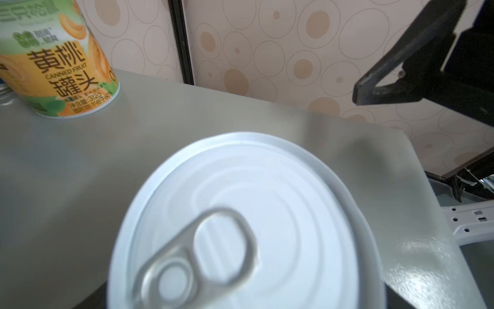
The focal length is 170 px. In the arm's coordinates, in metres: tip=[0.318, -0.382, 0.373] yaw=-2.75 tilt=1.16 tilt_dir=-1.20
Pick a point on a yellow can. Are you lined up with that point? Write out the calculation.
Yellow can: pixel (55, 69)
Spot straight below the gripper: (242, 258)
Gap right in the picture ≈ -0.142 m
Gap up in the picture ≈ 0.109 m
Picture right, in the arm's axes = (cos(yaw), sin(yaw)) = (cos(-2.75), sin(-2.75)) = (-0.924, -0.382)
Picture up, in the arm's axes = (-sin(yaw), cos(yaw)) = (0.382, -0.924)
Move = gap right * picture right + gap up * picture up = -0.142 * (-0.924, -0.382) + 0.109 * (0.382, -0.924) = (0.173, -0.046) m
New position = tip + move = (0.318, -0.382) + (0.173, -0.046) = (0.491, -0.428) m
Distance to move = sqrt(0.173^2 + (-0.046)^2) = 0.179 m
Lined up (within 0.02 m)? 0.179 >= 0.02, so no
